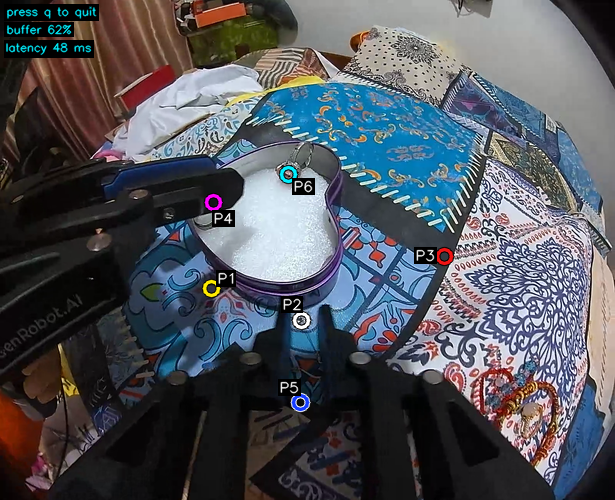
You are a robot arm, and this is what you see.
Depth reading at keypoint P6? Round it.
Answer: 14 centimetres.
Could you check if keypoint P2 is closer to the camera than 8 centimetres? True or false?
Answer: False.
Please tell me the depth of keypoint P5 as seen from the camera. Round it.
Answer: 9 centimetres.
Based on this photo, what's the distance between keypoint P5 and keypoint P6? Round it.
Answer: 13 centimetres.
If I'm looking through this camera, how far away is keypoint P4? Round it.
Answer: 8 centimetres.
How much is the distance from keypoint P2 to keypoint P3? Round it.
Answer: 11 centimetres.
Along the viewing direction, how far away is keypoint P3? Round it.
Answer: 14 centimetres.
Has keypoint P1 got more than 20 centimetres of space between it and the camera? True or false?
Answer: False.
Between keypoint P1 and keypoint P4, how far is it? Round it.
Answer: 7 centimetres.
